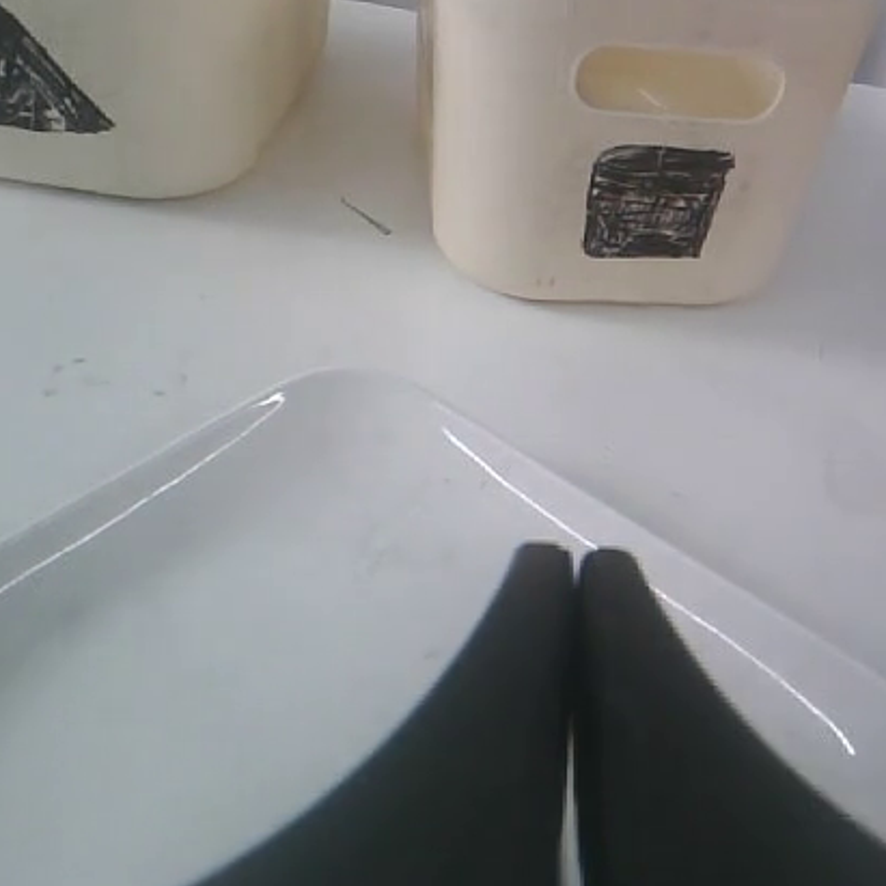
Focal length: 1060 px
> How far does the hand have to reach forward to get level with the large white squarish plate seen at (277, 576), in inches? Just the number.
6.2
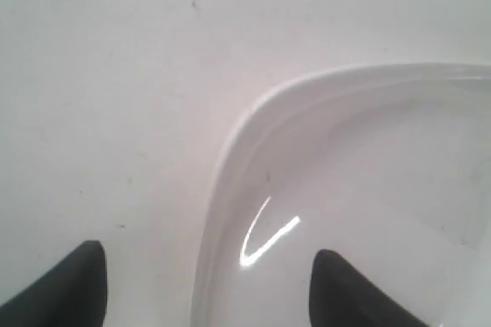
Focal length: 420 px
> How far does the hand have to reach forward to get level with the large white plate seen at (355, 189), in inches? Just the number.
4.1
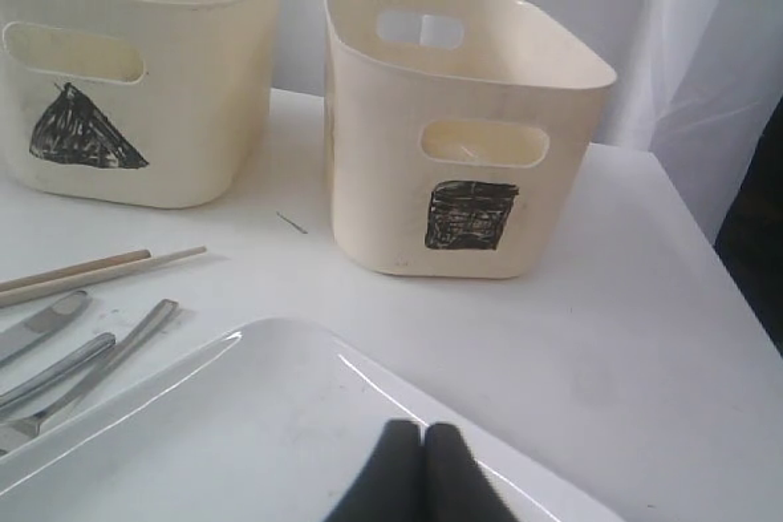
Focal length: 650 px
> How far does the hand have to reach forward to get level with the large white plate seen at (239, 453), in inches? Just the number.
6.0
